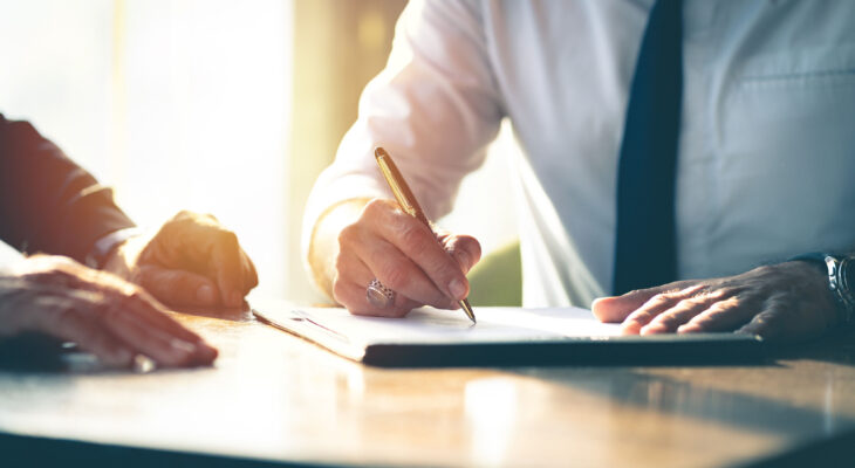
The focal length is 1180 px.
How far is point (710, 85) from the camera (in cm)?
111.8
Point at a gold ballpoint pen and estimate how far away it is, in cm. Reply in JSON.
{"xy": [409, 202], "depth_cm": 88.0}
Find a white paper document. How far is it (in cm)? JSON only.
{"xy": [450, 324], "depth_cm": 78.8}
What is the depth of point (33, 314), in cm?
63.4
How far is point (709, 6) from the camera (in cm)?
112.9
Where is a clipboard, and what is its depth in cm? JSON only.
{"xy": [499, 339], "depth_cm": 66.4}
